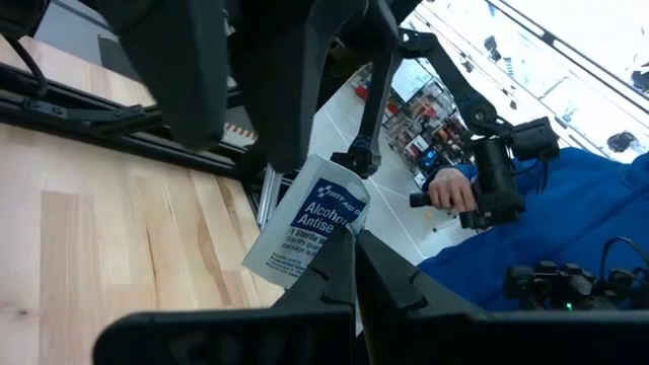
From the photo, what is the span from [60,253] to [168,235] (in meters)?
0.109

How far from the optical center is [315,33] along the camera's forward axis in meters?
0.117

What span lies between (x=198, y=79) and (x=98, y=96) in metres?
0.480

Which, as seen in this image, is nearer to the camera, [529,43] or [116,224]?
[116,224]

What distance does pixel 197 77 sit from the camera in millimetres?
71

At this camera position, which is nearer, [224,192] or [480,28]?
[224,192]

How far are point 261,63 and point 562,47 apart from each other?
4064 mm

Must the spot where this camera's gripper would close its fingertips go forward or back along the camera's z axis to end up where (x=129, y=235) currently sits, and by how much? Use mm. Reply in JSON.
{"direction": "forward", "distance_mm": 237}

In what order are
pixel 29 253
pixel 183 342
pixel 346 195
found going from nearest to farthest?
pixel 183 342, pixel 346 195, pixel 29 253

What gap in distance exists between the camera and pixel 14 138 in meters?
0.327

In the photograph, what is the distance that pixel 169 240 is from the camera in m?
0.379

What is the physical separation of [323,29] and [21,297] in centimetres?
30.0

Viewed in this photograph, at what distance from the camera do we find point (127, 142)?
410 millimetres

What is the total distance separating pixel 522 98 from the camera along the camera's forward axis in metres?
3.453

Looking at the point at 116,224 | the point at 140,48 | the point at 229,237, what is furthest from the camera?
the point at 229,237

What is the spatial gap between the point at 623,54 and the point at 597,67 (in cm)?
18.8

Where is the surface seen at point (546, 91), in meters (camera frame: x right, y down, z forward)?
(2.243, -0.961, 3.332)

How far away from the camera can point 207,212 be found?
45.8 centimetres

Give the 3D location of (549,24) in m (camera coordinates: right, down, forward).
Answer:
(2.213, -1.603, 3.238)

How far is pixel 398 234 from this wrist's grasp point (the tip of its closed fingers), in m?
3.325

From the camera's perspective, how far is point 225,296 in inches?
15.13

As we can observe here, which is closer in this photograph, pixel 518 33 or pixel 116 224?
pixel 116 224

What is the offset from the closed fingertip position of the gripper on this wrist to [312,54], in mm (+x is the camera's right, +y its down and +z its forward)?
(-15, -64, 4)

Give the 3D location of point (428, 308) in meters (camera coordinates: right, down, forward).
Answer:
(0.018, 0.022, 0.059)

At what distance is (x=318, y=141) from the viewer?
121.94 inches

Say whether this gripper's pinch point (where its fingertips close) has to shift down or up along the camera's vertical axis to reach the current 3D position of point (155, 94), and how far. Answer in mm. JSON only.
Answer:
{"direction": "up", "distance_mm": 40}

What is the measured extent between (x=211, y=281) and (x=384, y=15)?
0.341 meters
